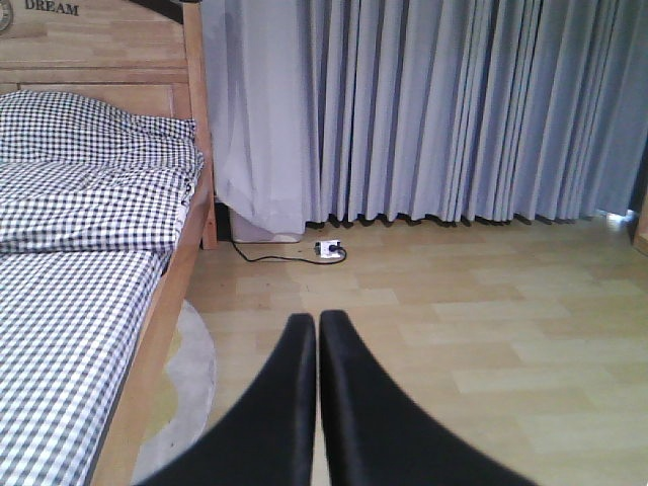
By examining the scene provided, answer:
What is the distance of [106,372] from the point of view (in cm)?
83.2

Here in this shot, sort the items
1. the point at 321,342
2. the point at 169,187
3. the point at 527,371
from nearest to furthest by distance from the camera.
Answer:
1. the point at 321,342
2. the point at 169,187
3. the point at 527,371

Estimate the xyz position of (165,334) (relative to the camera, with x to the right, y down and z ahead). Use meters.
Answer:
(-0.355, 0.272, 1.209)

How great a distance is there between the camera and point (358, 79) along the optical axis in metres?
2.227

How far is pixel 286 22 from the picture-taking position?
2.048 meters

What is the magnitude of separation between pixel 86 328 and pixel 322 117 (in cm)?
161.3

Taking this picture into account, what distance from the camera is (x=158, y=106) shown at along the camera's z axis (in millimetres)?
2005

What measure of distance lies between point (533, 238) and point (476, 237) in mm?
269

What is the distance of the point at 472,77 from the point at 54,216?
6.015 ft

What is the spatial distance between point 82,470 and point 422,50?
207.4 cm

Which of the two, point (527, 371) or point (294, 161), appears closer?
point (527, 371)

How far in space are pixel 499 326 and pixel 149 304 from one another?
122.2 centimetres

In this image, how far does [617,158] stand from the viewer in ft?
8.233

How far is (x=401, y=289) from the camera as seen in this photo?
6.500 feet

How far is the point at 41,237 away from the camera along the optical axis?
3.792 feet

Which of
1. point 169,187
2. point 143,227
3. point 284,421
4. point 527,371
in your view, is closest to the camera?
point 284,421

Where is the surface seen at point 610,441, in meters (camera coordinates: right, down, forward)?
(0.763, 0.568, 1.304)

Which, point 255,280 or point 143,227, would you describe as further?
point 255,280

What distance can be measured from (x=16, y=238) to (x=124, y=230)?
0.232 m

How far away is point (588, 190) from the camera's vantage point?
2.564 m

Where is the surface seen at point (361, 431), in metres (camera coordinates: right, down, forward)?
(0.007, 0.029, 0.070)

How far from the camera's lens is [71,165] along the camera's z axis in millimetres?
1514

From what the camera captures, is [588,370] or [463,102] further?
[463,102]
